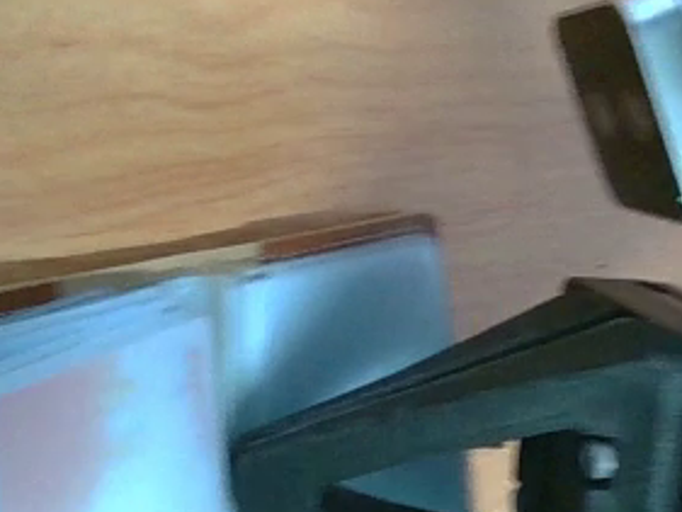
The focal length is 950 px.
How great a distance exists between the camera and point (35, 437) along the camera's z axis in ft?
0.432

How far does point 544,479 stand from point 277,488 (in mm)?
51

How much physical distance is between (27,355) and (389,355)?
8.6 centimetres

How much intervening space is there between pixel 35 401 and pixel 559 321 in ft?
0.316

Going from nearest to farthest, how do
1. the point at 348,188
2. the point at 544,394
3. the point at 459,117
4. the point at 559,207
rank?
the point at 544,394 → the point at 348,188 → the point at 459,117 → the point at 559,207

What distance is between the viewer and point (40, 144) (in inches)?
5.71

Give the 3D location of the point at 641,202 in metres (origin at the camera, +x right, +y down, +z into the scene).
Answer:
(0.057, -0.010, 0.177)

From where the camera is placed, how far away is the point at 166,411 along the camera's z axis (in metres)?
0.151

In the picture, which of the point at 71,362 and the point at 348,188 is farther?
the point at 348,188

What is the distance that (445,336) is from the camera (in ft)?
0.702

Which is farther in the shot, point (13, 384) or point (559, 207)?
point (559, 207)

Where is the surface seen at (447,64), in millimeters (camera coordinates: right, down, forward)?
(26, -46, 230)

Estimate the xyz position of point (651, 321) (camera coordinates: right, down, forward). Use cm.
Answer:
(5.5, 1.2, 16.5)

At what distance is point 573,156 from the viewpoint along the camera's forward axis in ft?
0.936

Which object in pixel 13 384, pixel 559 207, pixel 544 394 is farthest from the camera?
pixel 559 207

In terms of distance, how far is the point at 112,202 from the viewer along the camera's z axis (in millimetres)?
156

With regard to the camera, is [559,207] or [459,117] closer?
[459,117]

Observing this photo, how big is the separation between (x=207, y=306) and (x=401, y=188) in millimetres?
71

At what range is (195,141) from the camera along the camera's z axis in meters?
0.169

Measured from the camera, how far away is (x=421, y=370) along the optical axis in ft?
0.574

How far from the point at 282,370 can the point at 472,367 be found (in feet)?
0.114

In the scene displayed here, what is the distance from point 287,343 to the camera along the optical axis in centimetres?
17.5

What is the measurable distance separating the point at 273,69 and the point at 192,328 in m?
0.056
